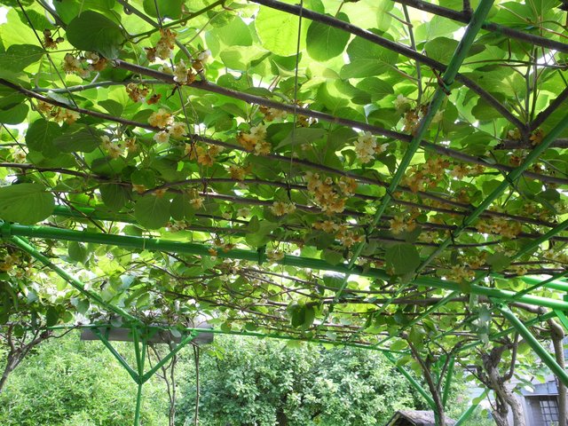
Which object has the greater depth, the flower cluster at (426, 174) or the green leaf at (95, 34)?
Answer: flower cluster
Please report the distance between the lens and the spot at (471, 143). I need it in metres. A rough figure will do. Number only.
Answer: 2.2
The spot at (362, 224) or the spot at (150, 163), which one's closer?
Answer: spot at (150, 163)
What's the camera's distance to the spot at (272, 66) (metres)? A rough figure will do. Number only.
Answer: 1.9
Report the point-to-point distance between the flower cluster at (426, 174) and the green leaf at (95, 34). I need it in metres. A rough figure will do. Number only.
Answer: 1.1
